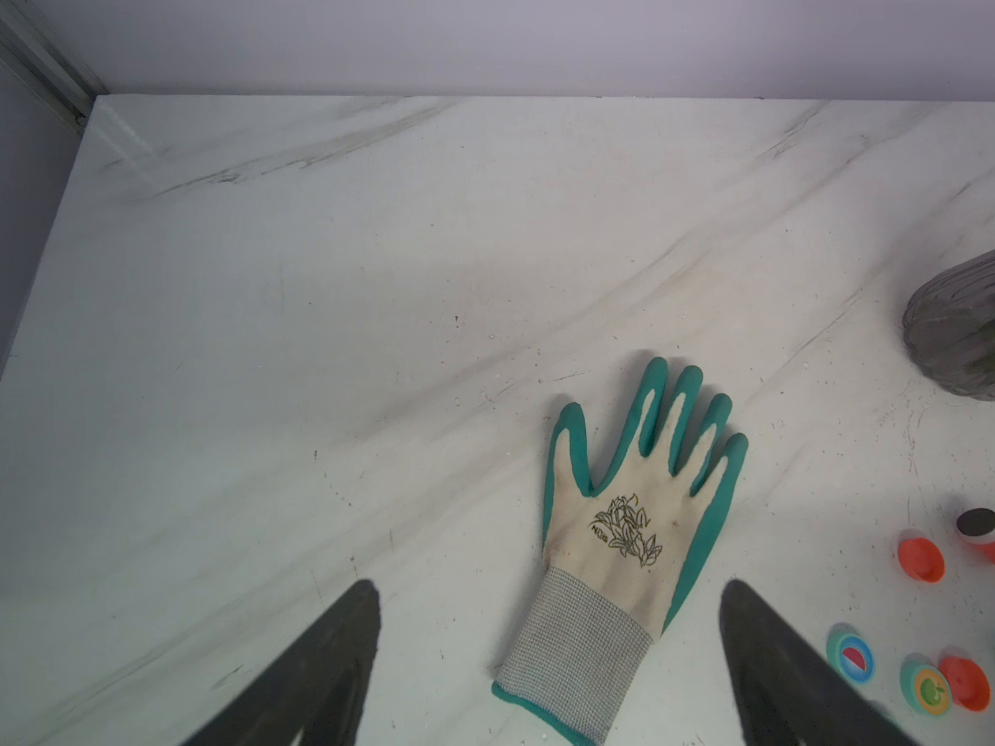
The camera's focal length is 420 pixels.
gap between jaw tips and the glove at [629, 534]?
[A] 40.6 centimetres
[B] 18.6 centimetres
[B] 18.6 centimetres

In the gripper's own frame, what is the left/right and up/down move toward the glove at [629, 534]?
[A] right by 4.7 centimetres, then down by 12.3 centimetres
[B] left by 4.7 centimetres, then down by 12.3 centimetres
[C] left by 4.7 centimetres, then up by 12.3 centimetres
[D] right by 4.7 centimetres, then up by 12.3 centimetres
[A] right by 4.7 centimetres, then down by 12.3 centimetres

